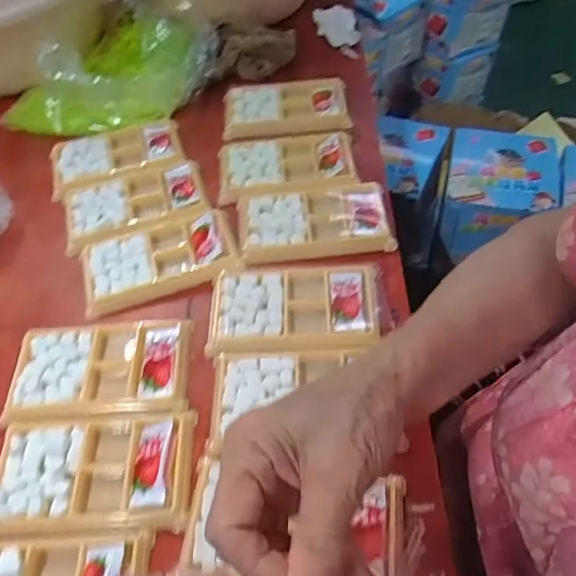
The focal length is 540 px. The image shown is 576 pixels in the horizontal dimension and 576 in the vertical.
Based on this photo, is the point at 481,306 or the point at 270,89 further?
the point at 270,89

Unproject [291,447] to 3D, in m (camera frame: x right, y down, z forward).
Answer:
(0.001, 0.067, 0.228)

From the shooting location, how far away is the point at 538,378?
34.4 cm

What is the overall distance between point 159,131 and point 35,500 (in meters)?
0.392

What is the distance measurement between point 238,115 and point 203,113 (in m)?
0.053

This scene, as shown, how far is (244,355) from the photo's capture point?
415 mm

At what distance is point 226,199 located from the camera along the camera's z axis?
534 mm

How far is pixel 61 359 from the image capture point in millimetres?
424

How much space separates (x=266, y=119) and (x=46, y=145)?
25.1 cm

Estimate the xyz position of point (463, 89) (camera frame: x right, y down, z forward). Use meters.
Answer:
(0.394, -0.445, 1.214)

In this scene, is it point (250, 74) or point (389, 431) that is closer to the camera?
point (389, 431)

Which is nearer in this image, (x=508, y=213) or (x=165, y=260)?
(x=165, y=260)

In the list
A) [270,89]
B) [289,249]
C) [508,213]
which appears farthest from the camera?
[508,213]

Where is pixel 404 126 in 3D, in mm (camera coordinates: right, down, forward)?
(175, -242, 813)

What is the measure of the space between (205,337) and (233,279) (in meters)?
0.057

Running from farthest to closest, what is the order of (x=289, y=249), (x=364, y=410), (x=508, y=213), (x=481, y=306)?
(x=508, y=213) > (x=289, y=249) > (x=481, y=306) > (x=364, y=410)

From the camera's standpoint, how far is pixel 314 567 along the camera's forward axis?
200mm

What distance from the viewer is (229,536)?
0.697 feet

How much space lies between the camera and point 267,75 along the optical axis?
629 mm

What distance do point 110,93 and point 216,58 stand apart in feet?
0.433

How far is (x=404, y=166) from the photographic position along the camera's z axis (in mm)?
789

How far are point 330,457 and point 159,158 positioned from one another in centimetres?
42.1

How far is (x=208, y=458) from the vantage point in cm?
37.2
